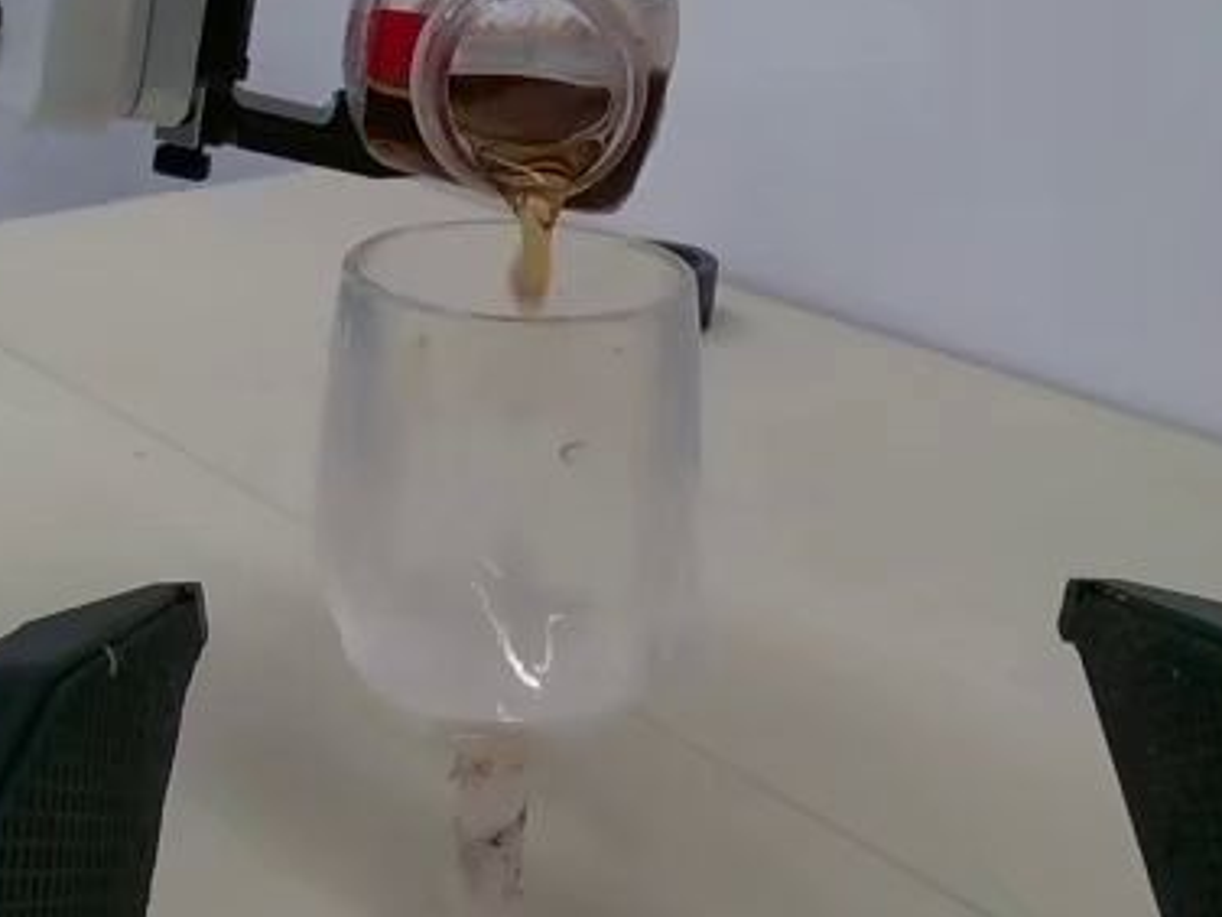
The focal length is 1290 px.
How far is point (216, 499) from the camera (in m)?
0.47
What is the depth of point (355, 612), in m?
0.21
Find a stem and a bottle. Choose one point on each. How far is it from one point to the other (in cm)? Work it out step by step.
Stem: at (492, 765), depth: about 22.5 cm
Bottle: at (505, 63), depth: about 20.9 cm
Difference across the image: about 11.8 cm
Depth difference = 22.5 - 20.9 = 1.6 cm
Total distance = sqrt(difference across the image^2 + depth difference^2) = sqrt(11.8^2 + 1.6^2) = 11.9 cm
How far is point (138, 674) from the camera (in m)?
0.09
